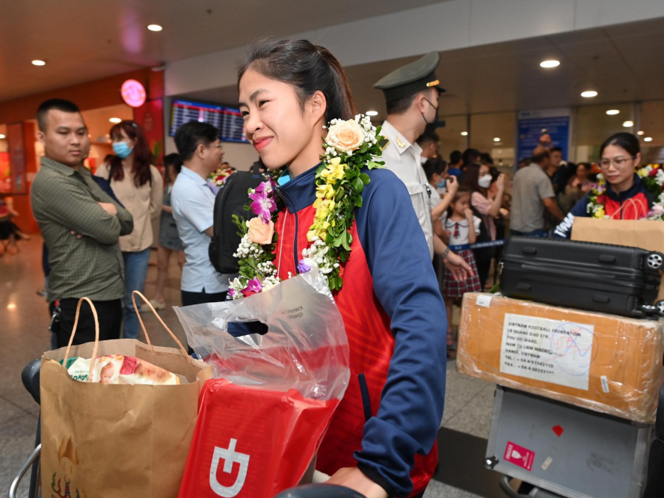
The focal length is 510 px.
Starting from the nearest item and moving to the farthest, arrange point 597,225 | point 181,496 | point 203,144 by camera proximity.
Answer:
point 181,496, point 597,225, point 203,144

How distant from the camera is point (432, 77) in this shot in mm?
2555

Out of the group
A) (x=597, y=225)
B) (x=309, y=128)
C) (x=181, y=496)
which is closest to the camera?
(x=181, y=496)

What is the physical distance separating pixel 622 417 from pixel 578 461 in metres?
0.35

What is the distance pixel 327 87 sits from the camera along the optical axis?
1.16 metres

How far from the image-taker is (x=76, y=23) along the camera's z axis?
705cm

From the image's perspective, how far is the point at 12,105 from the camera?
13680 mm

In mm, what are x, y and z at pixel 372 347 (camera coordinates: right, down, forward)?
(82, 197, 1031)

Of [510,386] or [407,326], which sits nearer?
[407,326]

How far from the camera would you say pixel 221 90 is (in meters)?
8.86

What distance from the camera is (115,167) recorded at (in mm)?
4277

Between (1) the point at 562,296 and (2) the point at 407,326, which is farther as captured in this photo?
(1) the point at 562,296

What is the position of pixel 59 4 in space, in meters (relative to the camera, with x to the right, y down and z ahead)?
(-3.32, -2.98, 6.31)

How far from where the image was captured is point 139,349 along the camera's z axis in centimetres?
104

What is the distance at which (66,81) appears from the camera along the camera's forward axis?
1085 centimetres

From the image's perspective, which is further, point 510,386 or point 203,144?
point 203,144

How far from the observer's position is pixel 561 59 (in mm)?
6543

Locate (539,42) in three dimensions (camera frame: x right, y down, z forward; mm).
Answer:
(2357, -2339, 5802)

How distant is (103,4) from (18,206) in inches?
450

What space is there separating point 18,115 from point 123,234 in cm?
1363

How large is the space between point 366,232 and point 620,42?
607cm

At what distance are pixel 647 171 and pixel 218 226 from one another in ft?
7.28

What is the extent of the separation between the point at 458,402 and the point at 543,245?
1.51 meters
